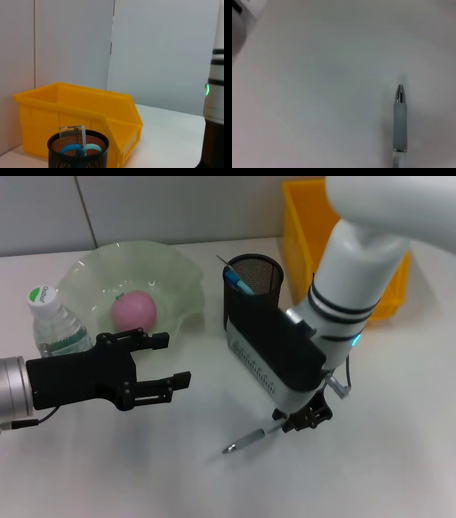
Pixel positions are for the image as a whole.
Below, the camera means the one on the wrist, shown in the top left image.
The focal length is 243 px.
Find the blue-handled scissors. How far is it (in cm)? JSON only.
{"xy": [73, 146], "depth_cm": 30.5}
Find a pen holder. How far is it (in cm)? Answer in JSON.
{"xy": [78, 164], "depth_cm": 30.4}
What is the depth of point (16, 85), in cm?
48.0
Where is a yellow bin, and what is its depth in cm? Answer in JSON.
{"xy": [80, 116], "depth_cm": 41.3}
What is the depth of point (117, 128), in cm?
53.4
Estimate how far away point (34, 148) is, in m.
0.477
